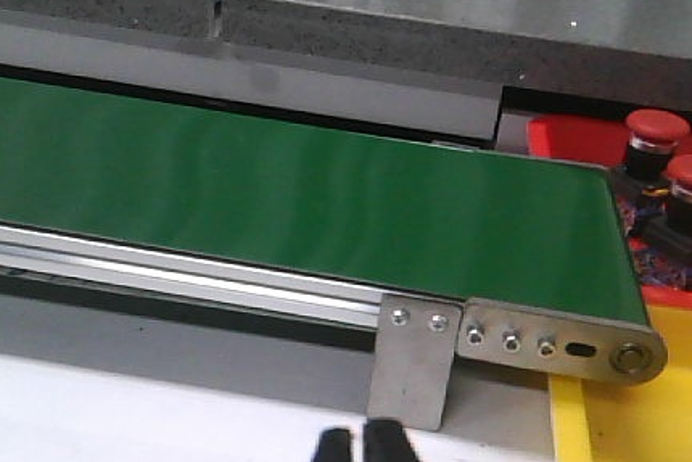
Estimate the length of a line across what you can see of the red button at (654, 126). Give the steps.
Actual size: about 3.7 cm
Edges: (626, 126), (689, 126)
Size in the image = 689 - 626 = 63 px
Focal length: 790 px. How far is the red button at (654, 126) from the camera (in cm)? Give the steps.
Depth = focal length * actual size / size in the image = 790 * 3.7 / 63 = 46.4 cm
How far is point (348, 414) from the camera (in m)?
0.358
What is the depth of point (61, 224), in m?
0.335
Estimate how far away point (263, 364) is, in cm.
38.2
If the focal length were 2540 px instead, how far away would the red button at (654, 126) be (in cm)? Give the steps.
Depth = focal length * actual size / size in the image = 2540 * 3.7 / 63 = 149.2 cm
